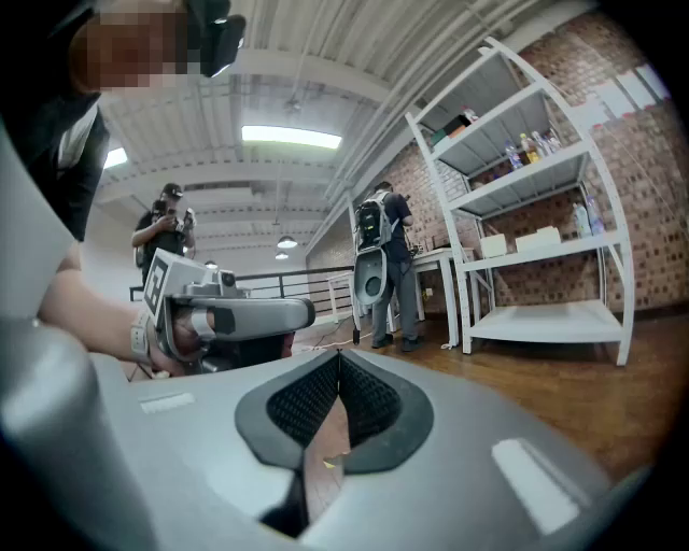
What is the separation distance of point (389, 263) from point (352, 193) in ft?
8.201

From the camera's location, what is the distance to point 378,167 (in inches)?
93.36

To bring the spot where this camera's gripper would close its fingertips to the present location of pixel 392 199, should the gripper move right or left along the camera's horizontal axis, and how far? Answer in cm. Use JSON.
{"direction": "right", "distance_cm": 37.5}

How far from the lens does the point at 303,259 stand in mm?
5586

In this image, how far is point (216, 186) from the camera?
249.0cm

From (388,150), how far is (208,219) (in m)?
4.338

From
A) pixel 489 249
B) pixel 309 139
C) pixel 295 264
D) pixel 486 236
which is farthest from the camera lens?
pixel 295 264

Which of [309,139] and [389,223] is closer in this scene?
[389,223]

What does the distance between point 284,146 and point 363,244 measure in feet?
7.110

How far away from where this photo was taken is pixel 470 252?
1.211m

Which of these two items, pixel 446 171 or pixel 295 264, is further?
pixel 295 264

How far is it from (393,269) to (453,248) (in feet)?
1.505

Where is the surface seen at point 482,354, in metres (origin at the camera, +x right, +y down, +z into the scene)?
(0.856, 0.516, 0.773)

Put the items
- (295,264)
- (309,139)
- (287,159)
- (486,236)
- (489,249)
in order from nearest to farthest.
1. (489,249)
2. (486,236)
3. (309,139)
4. (287,159)
5. (295,264)

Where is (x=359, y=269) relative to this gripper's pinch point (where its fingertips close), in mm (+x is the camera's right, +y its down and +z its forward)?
(122, -74, 1284)

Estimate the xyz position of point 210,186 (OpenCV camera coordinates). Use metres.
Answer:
(-2.640, -1.669, 2.423)

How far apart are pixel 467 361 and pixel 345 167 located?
316.5 centimetres

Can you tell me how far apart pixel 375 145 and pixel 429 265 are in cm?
200.7

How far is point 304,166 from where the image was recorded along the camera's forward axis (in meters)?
2.599

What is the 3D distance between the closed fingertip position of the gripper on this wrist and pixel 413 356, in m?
1.208

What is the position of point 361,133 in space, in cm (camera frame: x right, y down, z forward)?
(23.4, -208.0, 201.5)

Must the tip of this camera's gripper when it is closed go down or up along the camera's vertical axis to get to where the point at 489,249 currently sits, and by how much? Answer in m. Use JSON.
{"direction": "up", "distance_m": 0.187}

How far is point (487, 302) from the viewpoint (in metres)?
1.151

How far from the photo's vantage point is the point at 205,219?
3.275 meters

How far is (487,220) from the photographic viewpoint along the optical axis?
3.667ft

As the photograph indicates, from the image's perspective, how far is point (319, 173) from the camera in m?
2.724

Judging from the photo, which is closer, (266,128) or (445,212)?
(445,212)
